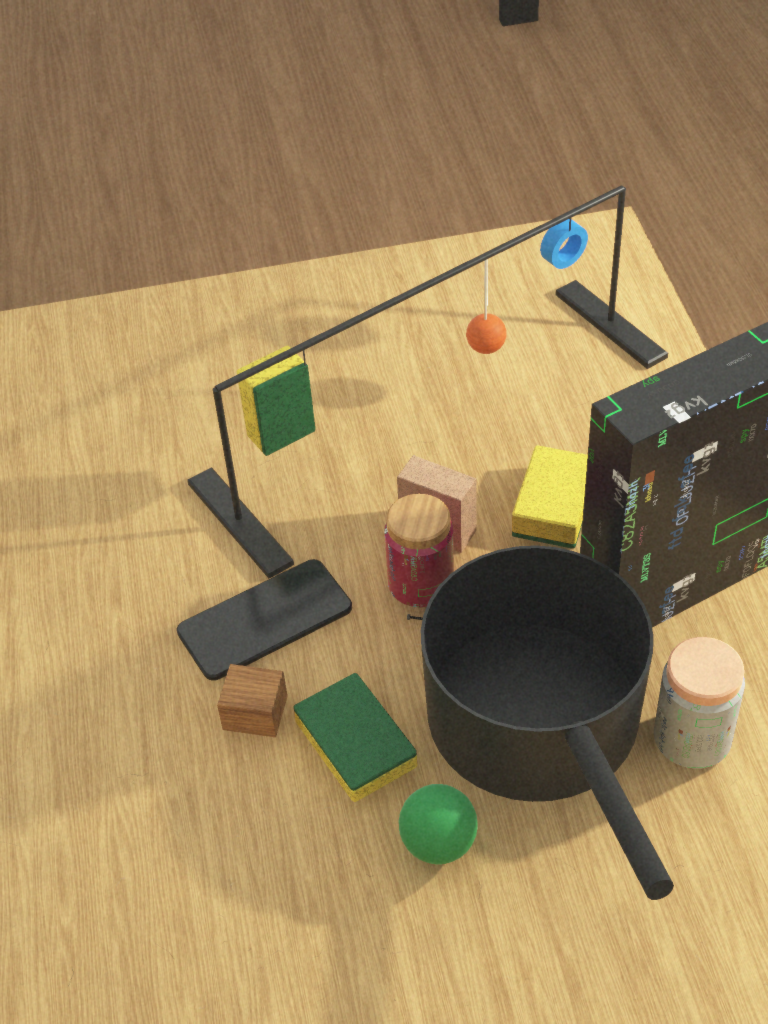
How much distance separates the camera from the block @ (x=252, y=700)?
4.5 ft
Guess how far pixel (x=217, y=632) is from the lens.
4.8 ft
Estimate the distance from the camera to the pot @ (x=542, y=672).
4.7 ft
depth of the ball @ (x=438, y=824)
4.1 ft
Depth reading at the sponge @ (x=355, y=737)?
4.5 ft
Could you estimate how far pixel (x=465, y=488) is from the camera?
4.9 ft
